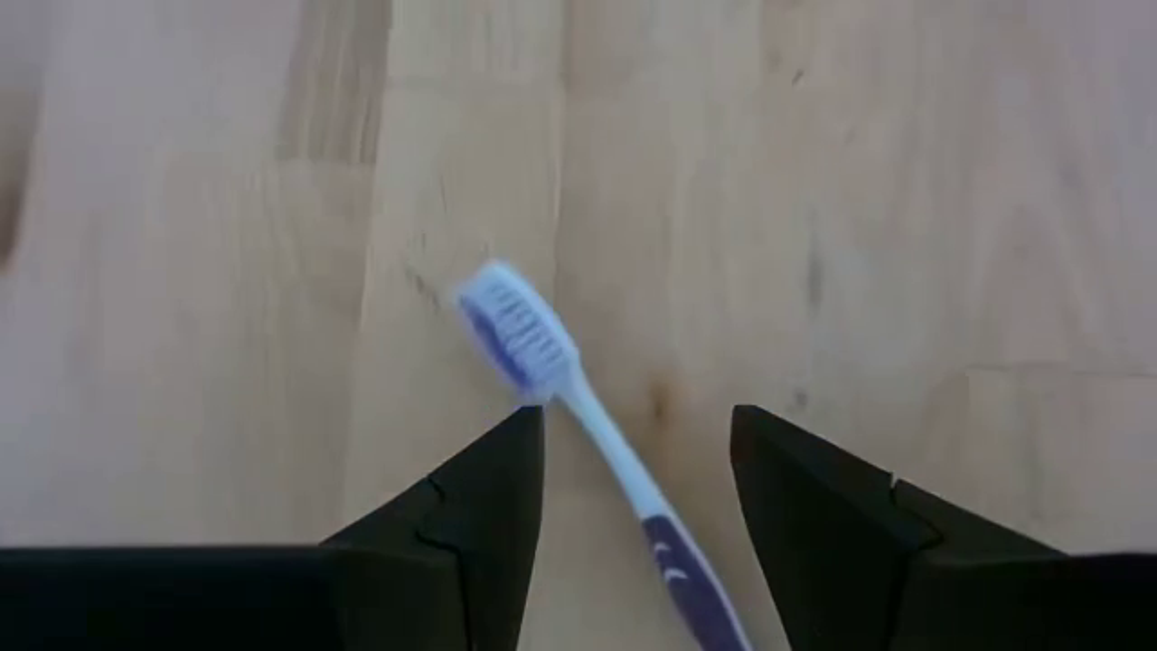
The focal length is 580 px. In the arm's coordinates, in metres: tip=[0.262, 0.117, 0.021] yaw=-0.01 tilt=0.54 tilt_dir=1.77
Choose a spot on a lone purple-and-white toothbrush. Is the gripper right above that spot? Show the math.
Lone purple-and-white toothbrush: pixel (545, 362)
Spot straight below the gripper: (640, 427)
Gap right in the picture ≈ -0.021 m
Gap up in the picture ≈ 0.015 m
Picture right, in the arm's axes = (cos(yaw), sin(yaw)) = (cos(-0.01), sin(-0.01)) = (1.000, -0.010)
Picture up, in the arm's axes = (-sin(yaw), cos(yaw)) = (0.010, 1.000)
Move = gap right * picture right + gap up * picture up = -0.021 * (1.000, -0.010) + 0.015 * (0.010, 1.000) = (-0.021, 0.015) m
New position = tip + move = (0.262, 0.117) + (-0.021, 0.015) = (0.241, 0.132) m
Length of the move = sqrt((-0.021)^2 + 0.015^2) = 0.026 m
Lined up (within 0.02 m)? 0.026 >= 0.02, so no
